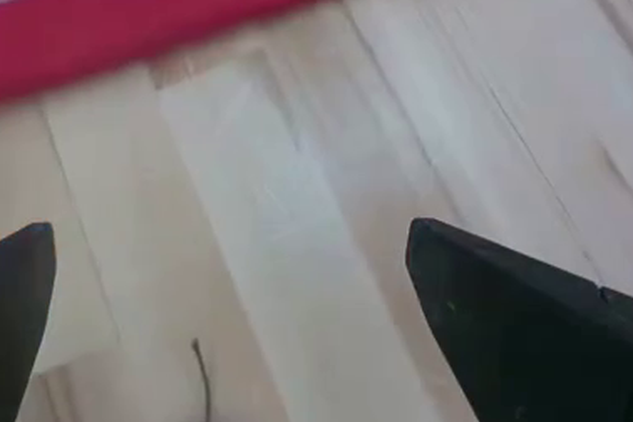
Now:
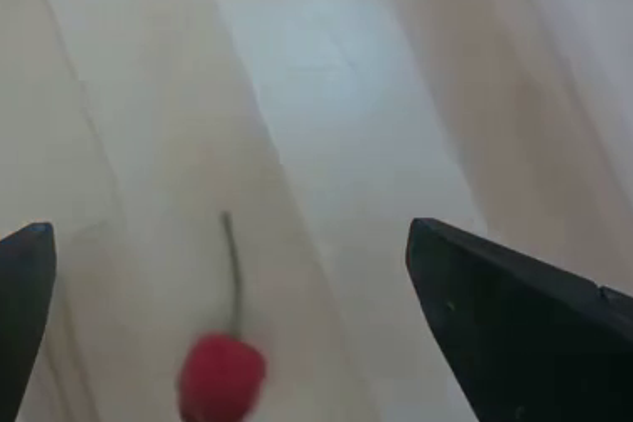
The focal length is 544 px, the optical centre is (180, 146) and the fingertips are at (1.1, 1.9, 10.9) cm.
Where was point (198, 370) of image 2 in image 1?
out of view
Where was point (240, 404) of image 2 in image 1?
out of view
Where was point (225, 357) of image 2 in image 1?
out of view
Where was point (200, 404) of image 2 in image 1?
out of view
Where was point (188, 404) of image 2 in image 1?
out of view
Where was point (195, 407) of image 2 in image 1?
out of view
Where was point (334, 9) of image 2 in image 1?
[276, 175]
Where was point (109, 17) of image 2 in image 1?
[109, 186]
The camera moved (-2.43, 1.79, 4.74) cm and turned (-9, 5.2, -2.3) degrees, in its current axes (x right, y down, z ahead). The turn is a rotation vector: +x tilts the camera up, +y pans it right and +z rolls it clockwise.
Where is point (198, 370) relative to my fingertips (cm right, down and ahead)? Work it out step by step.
Match in image 1: out of view, so can't triangulate
Depth by eye ~ 12.6 cm
Right of the camera = (x - centre x) * depth / focal length = (198 - 180) * 12.6 / 544 = 0.4 cm
Down from the camera = (y - centre y) * depth / focal length = (370 - 146) * 12.6 / 544 = 5.2 cm
Offset = (right, down, depth) - fingertips = (0.4, 5.2, 12.6) - (1.1, 1.9, 10.9) = (-0.7, 3.3, 1.7) cm
Is that point where the fingertips would close? no
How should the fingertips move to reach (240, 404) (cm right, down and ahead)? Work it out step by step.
Match in image 1: out of view, so can't triangulate
Depth by eye ~ 12.1 cm
Right of the camera = (x - centre x) * depth / focal length = (240 - 180) * 12.1 / 544 = 1.3 cm
Down from the camera = (y - centre y) * depth / focal length = (404 - 146) * 12.1 / 544 = 5.7 cm
Offset = (right, down, depth) - fingertips = (1.3, 5.7, 12.1) - (1.1, 1.9, 10.9) = (0.2, 3.8, 1.2) cm
Is that point where the fingertips would close? no
